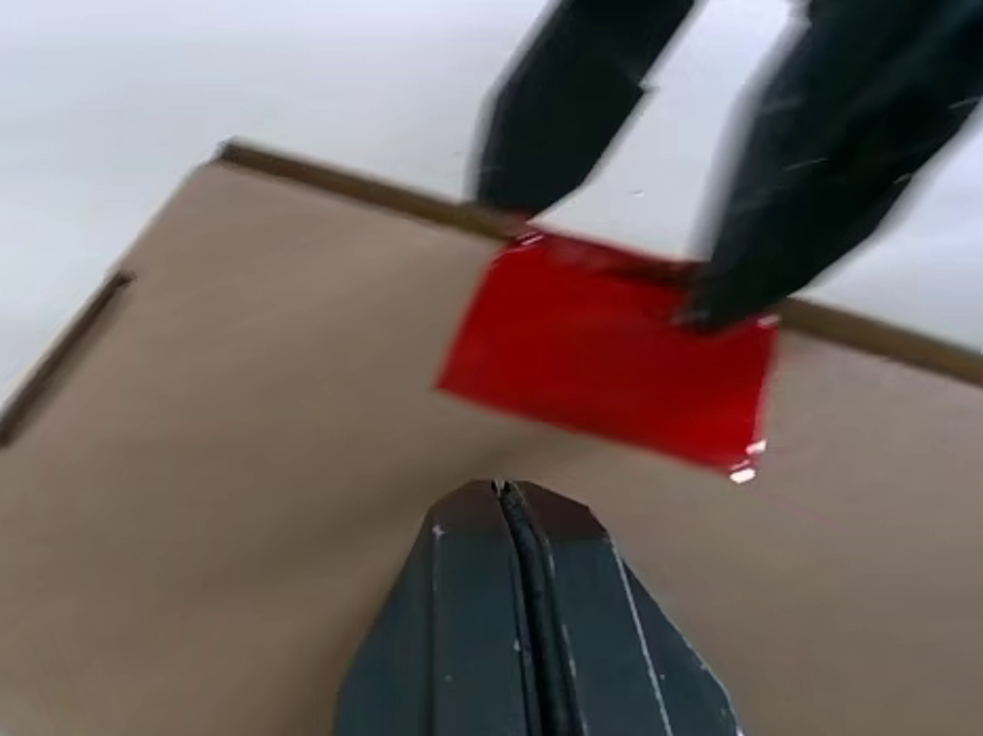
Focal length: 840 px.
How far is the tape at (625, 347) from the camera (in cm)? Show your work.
Real size ≈ 4.3 cm
Opposite edges: (471, 304), (764, 387)
Apparent size = sqrt((764 - 471)^2 + (387 - 304)^2) = 305 px
Depth = focal length * real size / apparent size = 840 * 4.3 / 305 = 11.8 cm
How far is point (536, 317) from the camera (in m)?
0.119
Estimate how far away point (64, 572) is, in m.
0.097
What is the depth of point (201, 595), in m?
0.097
